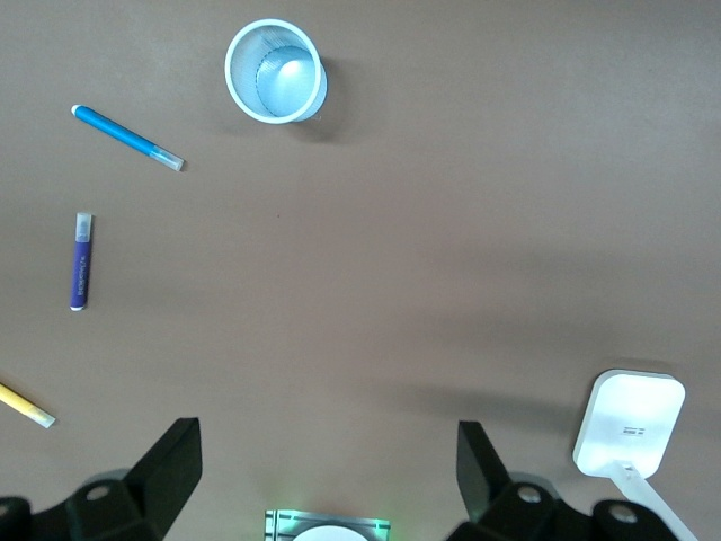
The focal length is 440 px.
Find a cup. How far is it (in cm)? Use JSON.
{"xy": [276, 81], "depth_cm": 47.8}
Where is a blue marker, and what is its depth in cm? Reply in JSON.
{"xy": [81, 265], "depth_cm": 54.9}
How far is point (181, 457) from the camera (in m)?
0.13
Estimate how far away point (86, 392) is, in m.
0.61
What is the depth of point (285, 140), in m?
0.51
